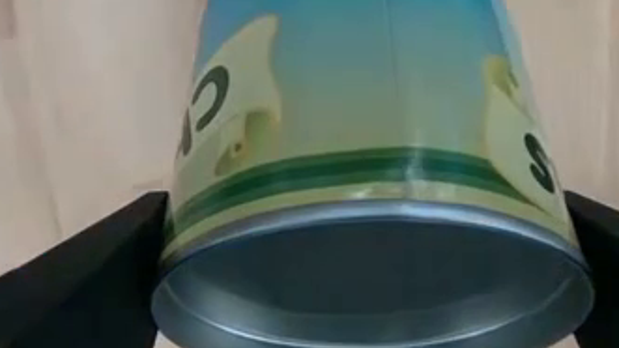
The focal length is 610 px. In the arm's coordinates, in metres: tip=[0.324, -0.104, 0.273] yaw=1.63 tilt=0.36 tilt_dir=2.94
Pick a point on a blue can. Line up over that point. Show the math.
Blue can: pixel (367, 90)
Where the gripper would land: (368, 213)
Offset right in the image: about -0.005 m
Offset up in the image: about 0.021 m
Image right, in the arm's axes = (cos(yaw), sin(yaw)) = (cos(1.63), sin(1.63)) = (-0.059, 0.998)
Image up, in the arm's axes = (-sin(yaw), cos(yaw)) = (-0.998, -0.059)
Move = offset right * image right + offset up * image up = -0.005 * (-0.059, 0.998) + 0.021 * (-0.998, -0.059) = (-0.021, -0.006) m
New position = tip + move = (0.324, -0.104) + (-0.021, -0.006) = (0.303, -0.110) m
Length of the move = sqrt((-0.021)^2 + (-0.006)^2) = 0.022 m
Already lined up (within 0.02 m)? 0.022 >= 0.02, so no
